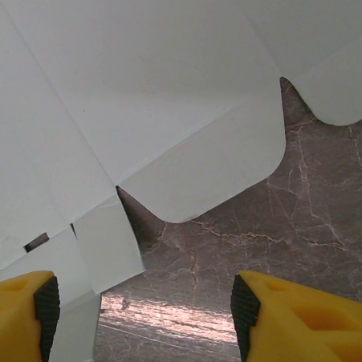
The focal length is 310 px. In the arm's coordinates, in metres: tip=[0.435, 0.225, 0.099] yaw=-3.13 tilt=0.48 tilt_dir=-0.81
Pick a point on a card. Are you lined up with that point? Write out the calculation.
Card: at (124, 81)
Going straight down, the gripper lands at: (194, 218)
Offset right in the picture ~ -0.039 m
Offset up in the picture ~ 0.072 m
Picture right, in the arm's axes = (cos(yaw), sin(yaw)) = (cos(-3.13), sin(-3.13)) = (-1.000, -0.012)
Picture up, in the arm's axes = (-sin(yaw), cos(yaw)) = (0.012, -1.000)
Move = offset right * picture right + offset up * picture up = -0.039 * (-1.000, -0.012) + 0.072 * (0.012, -1.000) = (0.040, -0.072) m
New position = tip + move = (0.435, 0.225) + (0.040, -0.072) = (0.475, 0.153) m
Distance to move = sqrt(0.040**2 + (-0.072)**2) = 0.082 m
Lined up (within 0.02 m)? 0.082 >= 0.02, so no
